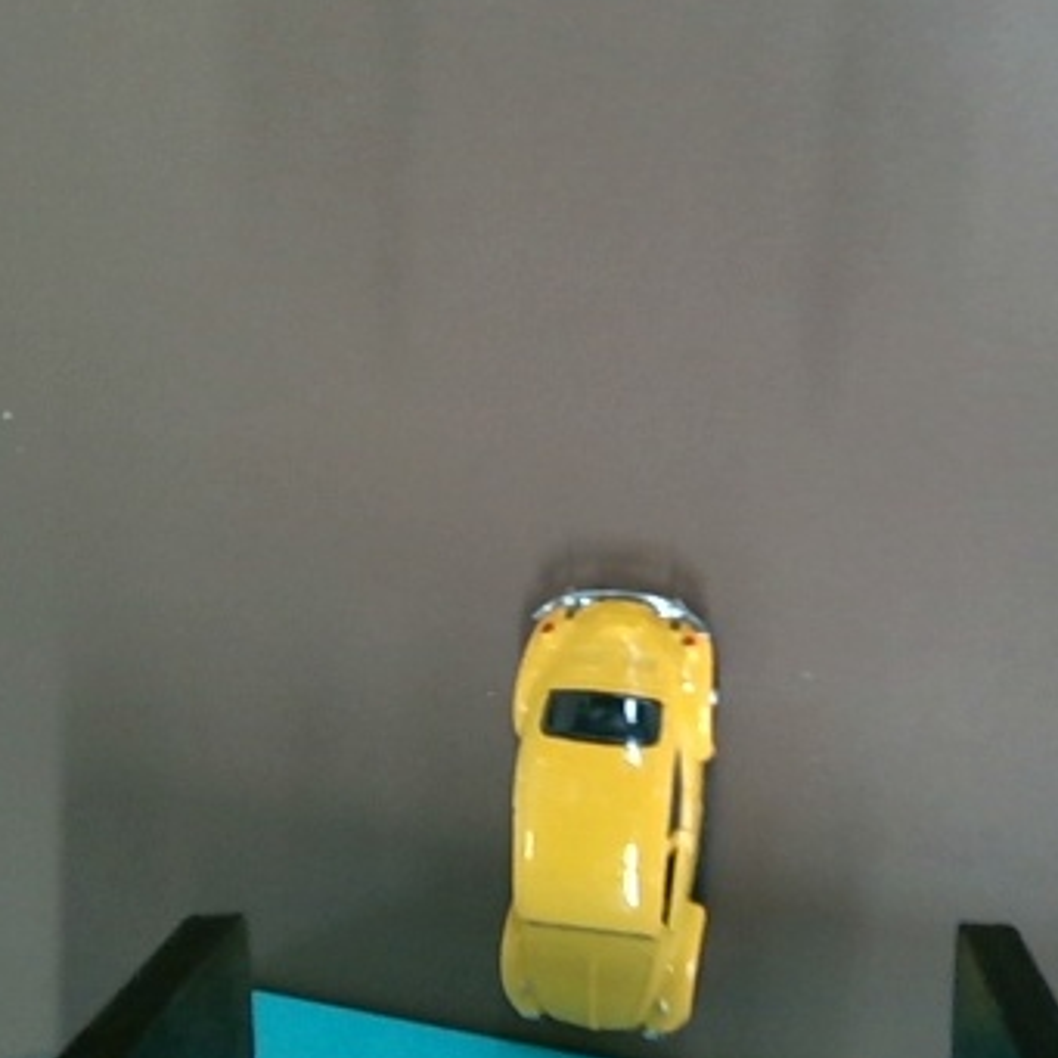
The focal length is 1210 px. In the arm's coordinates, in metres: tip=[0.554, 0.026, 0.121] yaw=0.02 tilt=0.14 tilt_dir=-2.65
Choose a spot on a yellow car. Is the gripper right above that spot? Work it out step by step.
Yellow car: at (612, 693)
Spot straight below the gripper: (700, 688)
Error right in the image ≈ -0.018 m
Error up in the image ≈ 0.002 m
Image right, in the arm's axes = (cos(yaw), sin(yaw)) = (cos(0.02), sin(0.02)) = (1.000, 0.020)
Image up, in the arm's axes = (-sin(yaw), cos(yaw)) = (-0.020, 1.000)
Move = error right × image right + error up × image up = -0.018 × (1.000, 0.020) + 0.002 × (-0.020, 1.000) = (-0.018, 0.002) m
Goal = tip + move = (0.554, 0.026) + (-0.018, 0.002) = (0.536, 0.028) m
Distance to move = √((-0.018)² + 0.002²) = 0.018 m
Lined up (within 0.02 m)? 0.018 < 0.02, so yes
